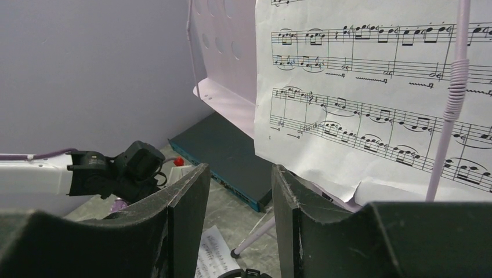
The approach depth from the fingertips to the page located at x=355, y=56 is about 4.1 centimeters.
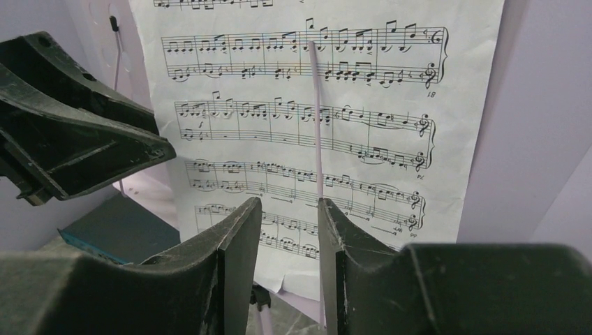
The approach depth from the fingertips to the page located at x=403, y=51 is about 5.5 centimeters.
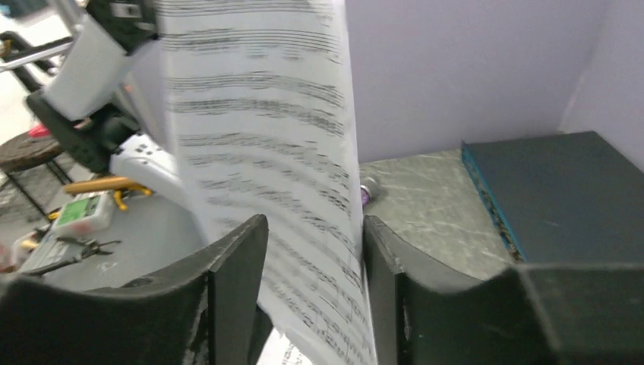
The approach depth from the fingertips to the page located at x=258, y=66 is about 5.7 centimeters.
